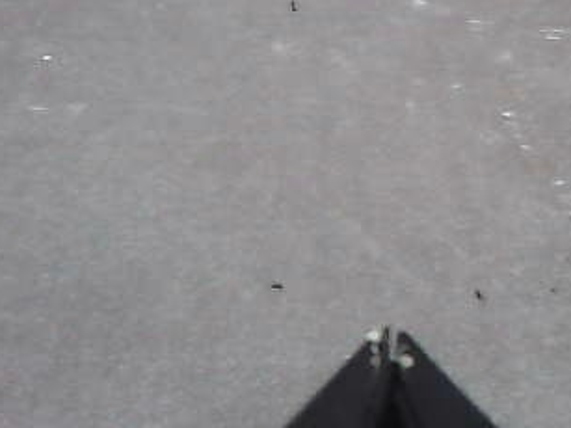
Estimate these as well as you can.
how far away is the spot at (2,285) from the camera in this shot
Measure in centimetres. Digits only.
30.3
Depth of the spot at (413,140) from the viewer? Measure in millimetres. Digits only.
373
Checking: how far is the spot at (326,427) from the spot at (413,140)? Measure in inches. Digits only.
11.2
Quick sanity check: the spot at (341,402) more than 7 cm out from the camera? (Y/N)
Y
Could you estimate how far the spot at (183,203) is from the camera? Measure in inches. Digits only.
13.3
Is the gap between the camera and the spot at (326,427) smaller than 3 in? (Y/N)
N
